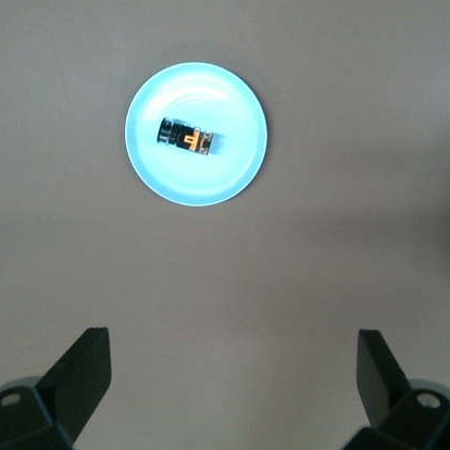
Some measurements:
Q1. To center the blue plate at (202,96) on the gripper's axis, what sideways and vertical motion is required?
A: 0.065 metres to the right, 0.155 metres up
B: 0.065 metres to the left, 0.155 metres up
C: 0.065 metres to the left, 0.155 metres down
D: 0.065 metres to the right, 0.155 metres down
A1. B

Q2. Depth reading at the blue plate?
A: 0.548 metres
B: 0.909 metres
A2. A

